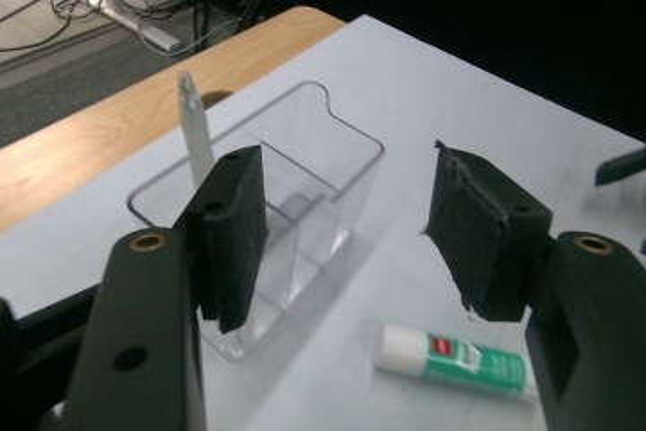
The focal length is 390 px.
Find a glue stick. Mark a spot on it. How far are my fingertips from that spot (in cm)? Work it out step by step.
Where the fingertips would meet: pixel (340, 198), depth ≈ 10.8 cm
Glue stick: pixel (429, 356), depth ≈ 21.5 cm
Ahead = object depth − fingertip depth = 21.5 − 10.8 = 10.7 cm
Right of the fingertips ≈ 5.4 cm
Down from the fingertips ≈ 8.3 cm
Total distance = √(ahead² + right² + down²) = √(10.7² + 5.4² + 8.3²) = 14.6 cm
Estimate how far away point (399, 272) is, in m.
0.274
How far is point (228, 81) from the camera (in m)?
0.420
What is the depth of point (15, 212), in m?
0.287
